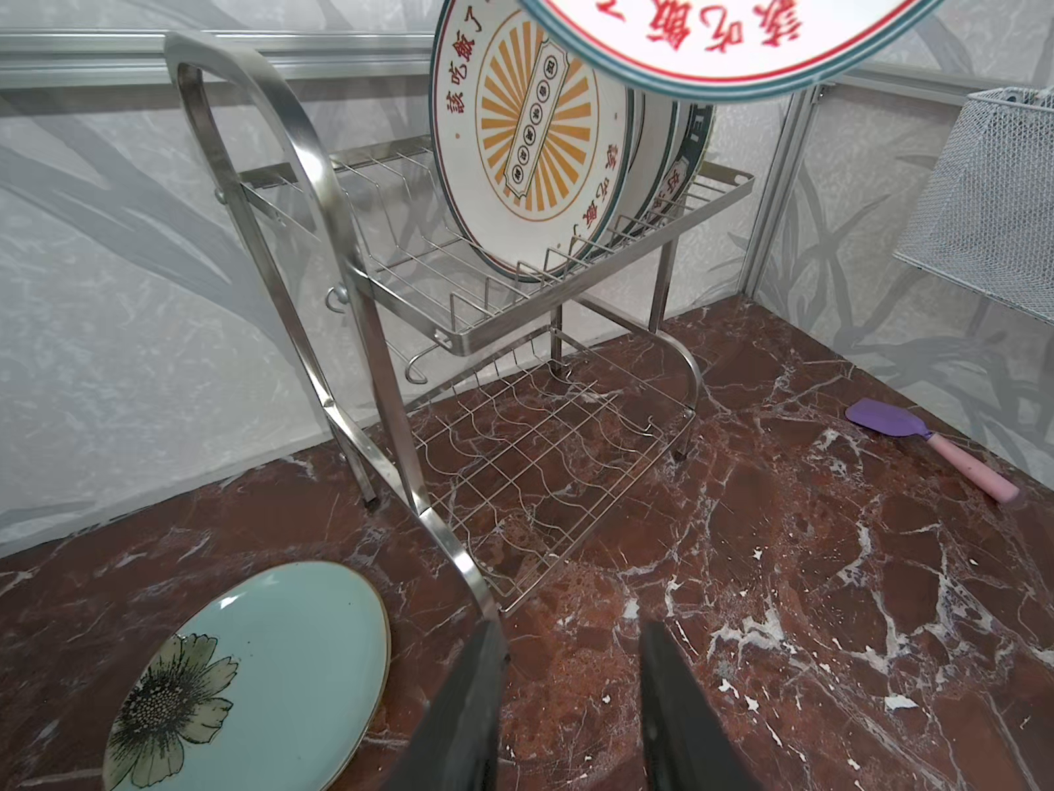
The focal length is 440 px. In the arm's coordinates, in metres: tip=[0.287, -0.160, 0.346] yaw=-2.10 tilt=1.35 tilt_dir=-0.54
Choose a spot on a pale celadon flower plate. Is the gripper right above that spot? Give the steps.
Pale celadon flower plate: pixel (255, 671)
Going straight down, the gripper lands: below the image
Offset right in the image ≈ -0.262 m
Offset up in the image ≈ 0.119 m
Image right, in the arm's axes = (cos(yaw), sin(yaw)) = (cos(-2.10), sin(-2.10)) = (-0.505, -0.863)
Image up, in the arm's axes = (-sin(yaw), cos(yaw)) = (0.863, -0.505)
Move = offset right × image right + offset up × image up = -0.262 × (-0.505, -0.863) + 0.119 × (0.863, -0.505) = (0.235, 0.166) m
New position = tip + move = (0.287, -0.160) + (0.235, 0.166) = (0.522, 0.006) m
Distance to move = √(0.235² + 0.166²) = 0.288 m
Lined up (within 0.02 m)? 0.288 ≥ 0.02, so no
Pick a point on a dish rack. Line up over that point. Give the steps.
Dish rack: pixel (495, 322)
Going straight down, the gripper lands: below the image
Offset right in the image ≈ -0.034 m
Offset up in the image ≈ 0.135 m
Image right, in the arm's axes = (cos(yaw), sin(yaw)) = (cos(-2.10), sin(-2.10)) = (-0.505, -0.863)
Image up, in the arm's axes = (-sin(yaw), cos(yaw)) = (0.863, -0.505)
Move = offset right × image right + offset up × image up = -0.034 × (-0.505, -0.863) + 0.135 × (0.863, -0.505) = (0.134, -0.039) m
New position = tip + move = (0.287, -0.160) + (0.134, -0.039) = (0.421, -0.199) m
Distance to move = √(0.134² + (-0.039)²) = 0.140 m
Lined up already (within 0.02 m)? 0.140 ≥ 0.02, so no
